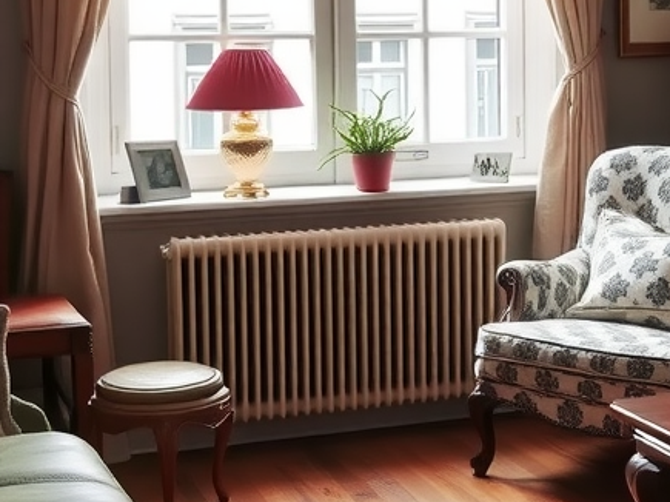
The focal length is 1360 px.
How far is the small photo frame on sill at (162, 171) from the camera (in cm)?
444.1
